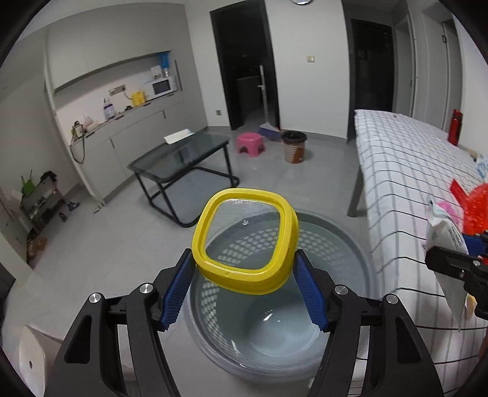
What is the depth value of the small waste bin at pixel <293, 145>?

167.5 cm

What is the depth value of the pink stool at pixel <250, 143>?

194.5 cm

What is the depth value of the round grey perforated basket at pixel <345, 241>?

25.5 cm

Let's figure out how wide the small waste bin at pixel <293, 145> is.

21.1 cm

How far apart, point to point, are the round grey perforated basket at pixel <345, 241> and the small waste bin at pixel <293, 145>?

157.7 cm

